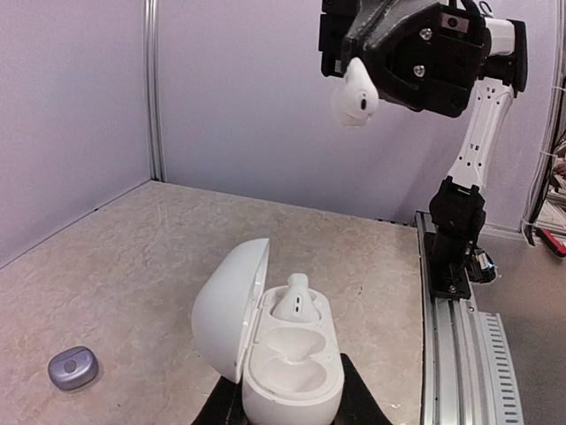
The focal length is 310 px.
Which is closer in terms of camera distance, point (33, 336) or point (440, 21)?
point (440, 21)

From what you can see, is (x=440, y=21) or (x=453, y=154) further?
(x=453, y=154)

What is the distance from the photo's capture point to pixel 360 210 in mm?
753

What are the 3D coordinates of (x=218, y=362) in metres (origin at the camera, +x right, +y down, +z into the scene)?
(-0.015, 0.035, 0.067)

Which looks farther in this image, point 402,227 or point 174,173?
point 174,173

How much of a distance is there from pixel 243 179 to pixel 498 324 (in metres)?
0.672

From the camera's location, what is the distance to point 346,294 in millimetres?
442

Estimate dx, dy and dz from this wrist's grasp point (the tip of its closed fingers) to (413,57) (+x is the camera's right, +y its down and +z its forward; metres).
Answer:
(0.068, -0.134, 0.050)

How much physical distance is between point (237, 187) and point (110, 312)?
1.708ft

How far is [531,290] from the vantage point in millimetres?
422

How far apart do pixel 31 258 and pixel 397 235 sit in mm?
727

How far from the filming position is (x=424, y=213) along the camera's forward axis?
0.699 m

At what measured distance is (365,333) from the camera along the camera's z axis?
372 mm

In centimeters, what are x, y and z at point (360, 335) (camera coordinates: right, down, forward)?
(9.7, 15.5, 36.9)

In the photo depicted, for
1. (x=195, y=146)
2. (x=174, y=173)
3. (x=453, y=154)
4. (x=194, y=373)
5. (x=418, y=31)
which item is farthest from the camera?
(x=174, y=173)

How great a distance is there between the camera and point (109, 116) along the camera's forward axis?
67.6cm

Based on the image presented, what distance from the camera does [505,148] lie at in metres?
0.569

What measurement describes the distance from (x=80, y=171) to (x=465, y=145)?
79.0 cm

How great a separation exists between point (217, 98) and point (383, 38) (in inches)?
28.18

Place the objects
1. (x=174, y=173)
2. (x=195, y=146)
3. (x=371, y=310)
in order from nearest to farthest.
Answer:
1. (x=371, y=310)
2. (x=195, y=146)
3. (x=174, y=173)

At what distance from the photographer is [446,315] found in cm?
39.0

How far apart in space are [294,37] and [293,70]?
0.078 m

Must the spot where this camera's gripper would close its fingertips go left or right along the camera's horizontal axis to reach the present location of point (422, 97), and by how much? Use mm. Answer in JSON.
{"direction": "right", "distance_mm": 78}

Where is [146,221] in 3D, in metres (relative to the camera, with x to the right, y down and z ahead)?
(-0.288, 0.018, 0.613)

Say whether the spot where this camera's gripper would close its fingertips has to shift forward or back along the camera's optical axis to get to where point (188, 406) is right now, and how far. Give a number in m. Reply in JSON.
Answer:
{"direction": "forward", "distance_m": 0.172}

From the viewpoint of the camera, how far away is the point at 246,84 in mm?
714

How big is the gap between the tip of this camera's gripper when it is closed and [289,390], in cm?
3.6
